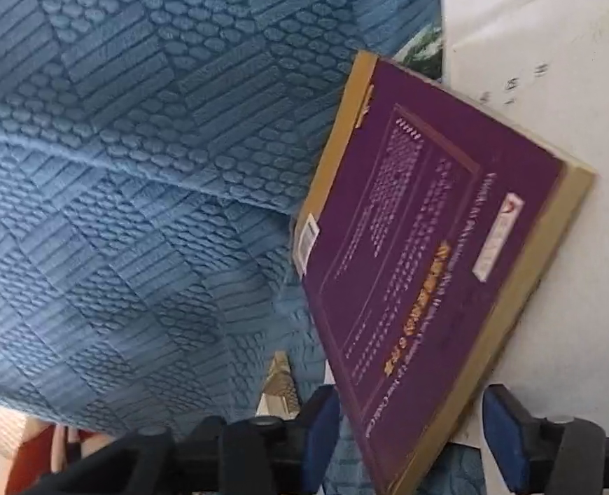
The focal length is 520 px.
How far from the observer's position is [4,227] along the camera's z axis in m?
0.38

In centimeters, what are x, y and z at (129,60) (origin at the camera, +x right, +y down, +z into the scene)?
(-11.5, -11.8, 30.5)

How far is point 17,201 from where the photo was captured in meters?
0.36

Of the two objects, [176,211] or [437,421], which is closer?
[437,421]

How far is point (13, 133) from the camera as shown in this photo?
31.3 cm

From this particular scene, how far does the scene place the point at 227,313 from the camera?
0.43 metres

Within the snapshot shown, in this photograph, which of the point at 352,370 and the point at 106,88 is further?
the point at 106,88

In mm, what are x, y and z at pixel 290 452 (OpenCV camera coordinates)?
(-4, 38, 92)

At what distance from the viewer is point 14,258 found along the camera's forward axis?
0.40 meters

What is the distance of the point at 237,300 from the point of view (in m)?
0.42

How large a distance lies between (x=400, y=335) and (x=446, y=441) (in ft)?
0.16

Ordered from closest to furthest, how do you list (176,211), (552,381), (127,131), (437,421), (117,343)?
(552,381) → (437,421) → (127,131) → (176,211) → (117,343)

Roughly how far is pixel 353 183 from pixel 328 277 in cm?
5.3

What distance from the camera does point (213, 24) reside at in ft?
0.99

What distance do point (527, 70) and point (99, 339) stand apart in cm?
41.9

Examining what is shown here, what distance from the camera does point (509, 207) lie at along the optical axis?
0.523ft

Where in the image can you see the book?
[437,248]

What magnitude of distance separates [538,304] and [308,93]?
0.755 feet
